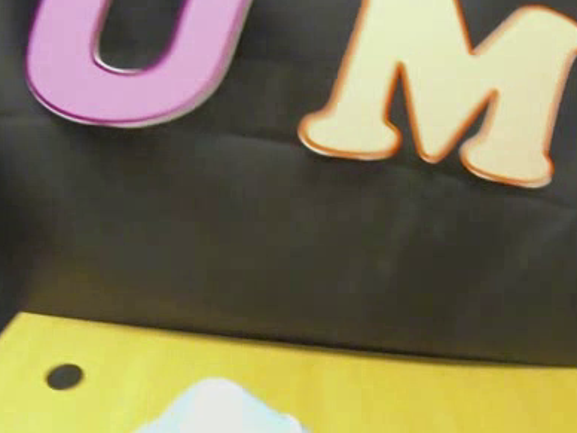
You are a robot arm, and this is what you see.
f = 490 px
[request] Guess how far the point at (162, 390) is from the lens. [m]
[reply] 0.553 m
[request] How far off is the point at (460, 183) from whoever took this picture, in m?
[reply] 0.572 m
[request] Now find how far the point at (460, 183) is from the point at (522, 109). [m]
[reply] 0.137 m
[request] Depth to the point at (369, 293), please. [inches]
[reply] 25.2 in
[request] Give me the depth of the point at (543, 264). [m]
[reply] 0.617 m
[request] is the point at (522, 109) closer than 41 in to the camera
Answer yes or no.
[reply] yes
